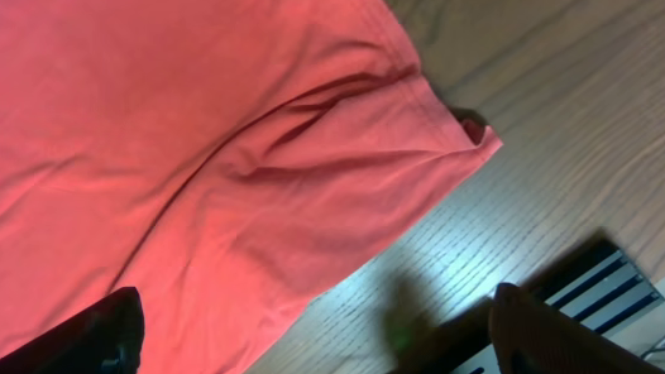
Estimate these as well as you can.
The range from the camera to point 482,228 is 337 millimetres.
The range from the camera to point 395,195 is 329 millimetres.
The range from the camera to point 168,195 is 337 millimetres.
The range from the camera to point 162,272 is 358 millimetres.
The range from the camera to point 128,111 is 318 millimetres.
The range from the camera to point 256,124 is 318 millimetres.
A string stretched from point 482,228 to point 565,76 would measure 129 millimetres.
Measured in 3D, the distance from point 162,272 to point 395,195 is 213 millimetres.
